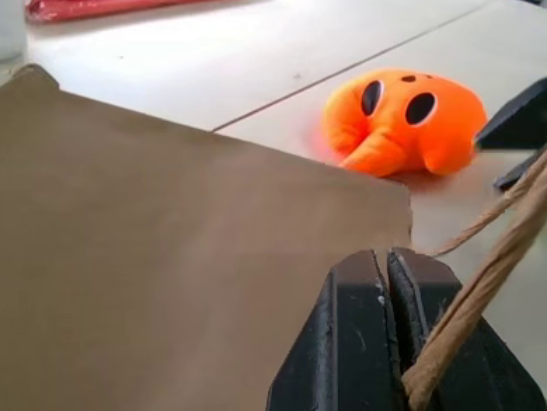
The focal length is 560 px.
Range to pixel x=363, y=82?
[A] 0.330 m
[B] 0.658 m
A
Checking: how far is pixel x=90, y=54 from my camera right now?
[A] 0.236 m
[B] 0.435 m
B
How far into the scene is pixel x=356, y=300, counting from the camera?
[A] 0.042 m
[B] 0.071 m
B
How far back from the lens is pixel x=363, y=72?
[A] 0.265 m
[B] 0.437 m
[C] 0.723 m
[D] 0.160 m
B
